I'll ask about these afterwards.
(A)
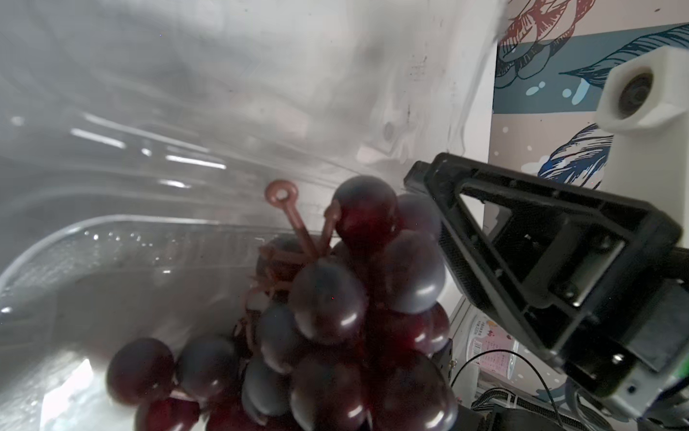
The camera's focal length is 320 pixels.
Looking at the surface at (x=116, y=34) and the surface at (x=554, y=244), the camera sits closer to the surface at (x=116, y=34).
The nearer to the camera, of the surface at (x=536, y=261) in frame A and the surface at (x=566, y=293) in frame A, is the surface at (x=566, y=293) in frame A.
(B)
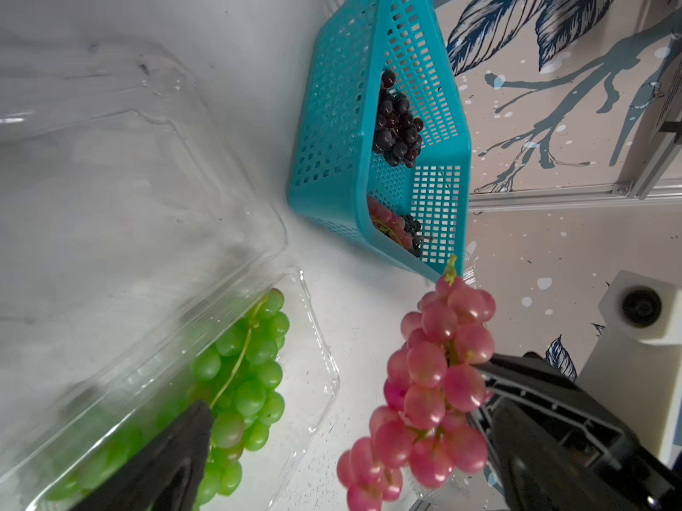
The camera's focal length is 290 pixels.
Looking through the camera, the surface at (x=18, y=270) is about 137 millimetres away.
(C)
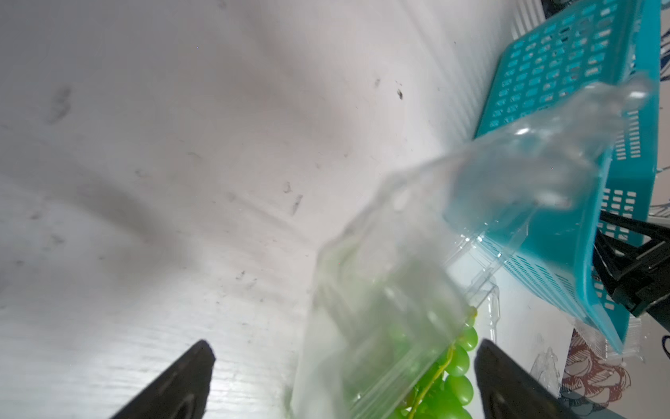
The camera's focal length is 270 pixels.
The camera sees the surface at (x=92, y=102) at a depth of 98 millimetres.
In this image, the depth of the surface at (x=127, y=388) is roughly 116 millimetres.
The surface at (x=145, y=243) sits 113 millimetres from the camera.
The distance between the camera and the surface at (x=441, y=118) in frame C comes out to 223 millimetres.
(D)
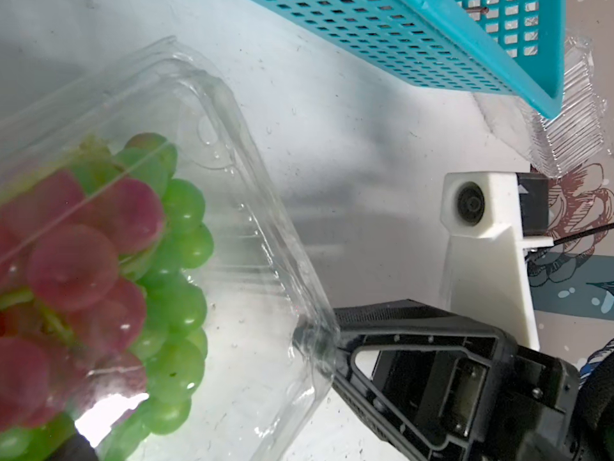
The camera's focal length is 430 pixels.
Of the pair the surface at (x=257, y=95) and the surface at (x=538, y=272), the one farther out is the surface at (x=538, y=272).
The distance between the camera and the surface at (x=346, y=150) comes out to 291 millimetres.
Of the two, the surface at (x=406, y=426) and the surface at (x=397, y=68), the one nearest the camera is the surface at (x=406, y=426).
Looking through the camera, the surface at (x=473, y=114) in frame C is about 255 millimetres away.
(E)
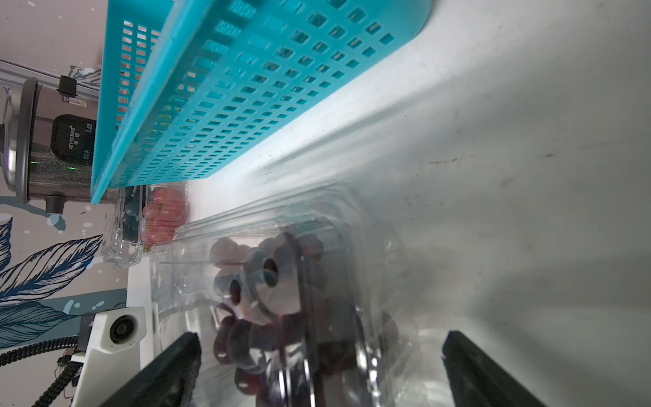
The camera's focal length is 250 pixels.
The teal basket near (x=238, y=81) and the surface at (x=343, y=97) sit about 69 millimetres from each other.
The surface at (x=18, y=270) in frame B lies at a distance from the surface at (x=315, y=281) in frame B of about 217 millimetres.
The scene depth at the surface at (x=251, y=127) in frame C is 132 millimetres.
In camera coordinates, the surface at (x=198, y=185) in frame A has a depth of 116 millimetres.
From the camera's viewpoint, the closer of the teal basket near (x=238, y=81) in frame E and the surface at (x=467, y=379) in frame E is the surface at (x=467, y=379) in frame E.
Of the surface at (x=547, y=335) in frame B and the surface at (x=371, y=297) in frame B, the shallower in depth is the surface at (x=371, y=297) in frame B.
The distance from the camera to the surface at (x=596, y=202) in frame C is 149 millimetres.
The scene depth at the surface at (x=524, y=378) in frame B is 147 millimetres.
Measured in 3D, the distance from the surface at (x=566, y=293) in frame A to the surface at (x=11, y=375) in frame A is 177 millimetres.
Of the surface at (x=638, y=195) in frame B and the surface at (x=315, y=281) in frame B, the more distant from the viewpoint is the surface at (x=638, y=195) in frame B.
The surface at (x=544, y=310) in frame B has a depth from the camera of 702 millimetres.
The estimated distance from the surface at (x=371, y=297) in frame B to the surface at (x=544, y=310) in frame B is 542 millimetres.
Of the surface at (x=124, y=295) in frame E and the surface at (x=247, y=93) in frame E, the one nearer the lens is the surface at (x=247, y=93) in frame E.
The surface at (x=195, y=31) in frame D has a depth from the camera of 197 millimetres.
